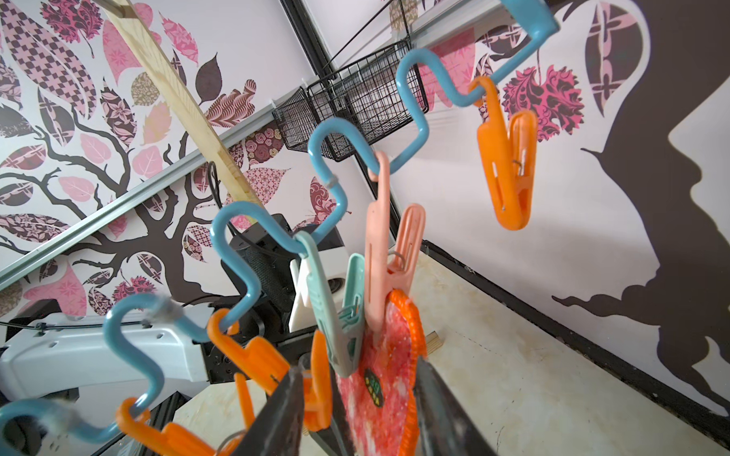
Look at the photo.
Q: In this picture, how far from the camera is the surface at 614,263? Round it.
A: Approx. 32 cm
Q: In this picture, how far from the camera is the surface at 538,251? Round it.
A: Approx. 40 cm
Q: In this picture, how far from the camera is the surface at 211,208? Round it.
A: Approx. 64 cm
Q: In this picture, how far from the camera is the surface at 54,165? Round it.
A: Approx. 52 cm
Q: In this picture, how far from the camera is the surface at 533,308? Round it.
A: Approx. 47 cm
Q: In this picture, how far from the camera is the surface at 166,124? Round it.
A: Approx. 57 cm
